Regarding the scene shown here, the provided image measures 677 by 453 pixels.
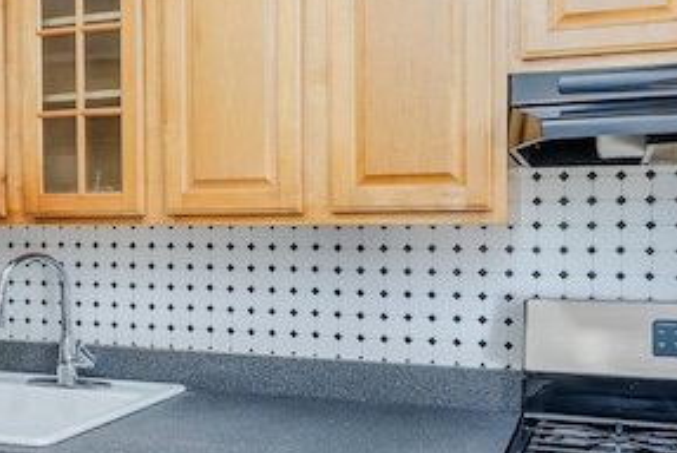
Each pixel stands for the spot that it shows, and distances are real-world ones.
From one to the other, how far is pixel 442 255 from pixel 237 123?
588 mm

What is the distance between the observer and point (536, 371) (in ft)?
5.90

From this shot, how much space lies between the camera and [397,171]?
1.65 meters

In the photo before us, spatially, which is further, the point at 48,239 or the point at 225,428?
the point at 48,239

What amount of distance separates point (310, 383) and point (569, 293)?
26.2 inches

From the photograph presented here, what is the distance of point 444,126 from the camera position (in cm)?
162

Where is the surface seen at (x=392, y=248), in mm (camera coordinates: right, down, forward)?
(131, 56, 1966)

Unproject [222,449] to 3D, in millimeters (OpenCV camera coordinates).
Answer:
(-226, 433, 1525)

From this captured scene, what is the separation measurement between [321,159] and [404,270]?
409 mm

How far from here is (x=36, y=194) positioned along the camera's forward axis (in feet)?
6.32

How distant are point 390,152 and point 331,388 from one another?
2.17 ft

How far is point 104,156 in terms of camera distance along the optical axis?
1.87m

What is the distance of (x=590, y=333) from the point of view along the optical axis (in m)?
1.77

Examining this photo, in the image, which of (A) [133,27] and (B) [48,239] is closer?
(A) [133,27]

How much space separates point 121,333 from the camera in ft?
7.24

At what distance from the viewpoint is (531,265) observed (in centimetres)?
187

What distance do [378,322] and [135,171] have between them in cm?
69

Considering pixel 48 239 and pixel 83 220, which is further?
pixel 48 239

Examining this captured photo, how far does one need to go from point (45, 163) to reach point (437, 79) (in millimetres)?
978

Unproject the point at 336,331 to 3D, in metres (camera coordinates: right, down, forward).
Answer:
(-0.01, 0.27, 2.00)

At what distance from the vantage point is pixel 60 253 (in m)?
2.27
